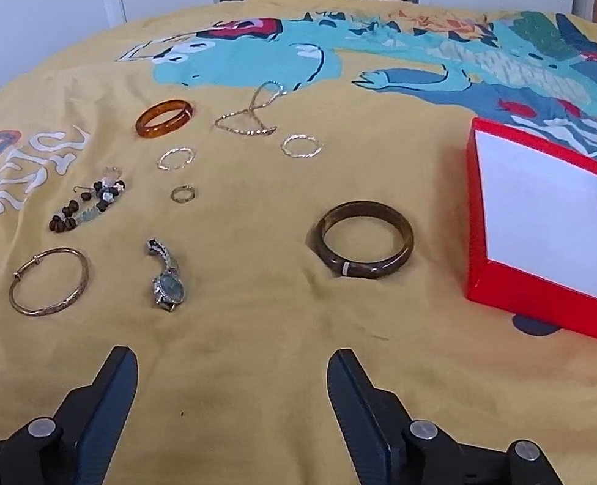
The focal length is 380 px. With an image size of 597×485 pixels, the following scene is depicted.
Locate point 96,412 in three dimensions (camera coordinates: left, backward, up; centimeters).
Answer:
(4.6, -7.3, -4.0)

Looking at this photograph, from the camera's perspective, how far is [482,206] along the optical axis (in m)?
0.248

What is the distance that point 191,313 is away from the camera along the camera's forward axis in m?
0.230

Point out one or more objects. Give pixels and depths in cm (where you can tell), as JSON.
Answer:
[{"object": "small watch", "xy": [167, 284], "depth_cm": 24.0}, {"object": "dark brown bangle", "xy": [365, 248]}, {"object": "open red box", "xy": [561, 226]}, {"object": "small ring", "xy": [183, 192]}, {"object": "chain necklace", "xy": [252, 119]}]

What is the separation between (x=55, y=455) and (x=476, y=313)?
240 millimetres

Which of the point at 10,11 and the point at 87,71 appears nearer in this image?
the point at 87,71

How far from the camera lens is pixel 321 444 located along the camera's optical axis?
172mm

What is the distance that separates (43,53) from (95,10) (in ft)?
1.813

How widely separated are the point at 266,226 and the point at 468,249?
6.21 inches

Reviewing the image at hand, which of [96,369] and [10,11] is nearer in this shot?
[96,369]

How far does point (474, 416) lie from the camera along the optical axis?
6.97 inches

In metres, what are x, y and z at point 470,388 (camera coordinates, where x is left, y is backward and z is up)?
(-0.102, -0.189, -0.080)

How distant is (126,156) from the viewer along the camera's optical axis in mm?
374

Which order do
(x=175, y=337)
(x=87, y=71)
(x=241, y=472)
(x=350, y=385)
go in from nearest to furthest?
(x=350, y=385) → (x=241, y=472) → (x=175, y=337) → (x=87, y=71)

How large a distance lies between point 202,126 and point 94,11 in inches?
87.33

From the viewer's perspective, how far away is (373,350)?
0.212m

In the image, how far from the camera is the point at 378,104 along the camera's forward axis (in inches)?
17.27

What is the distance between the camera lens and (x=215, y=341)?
21.6 centimetres
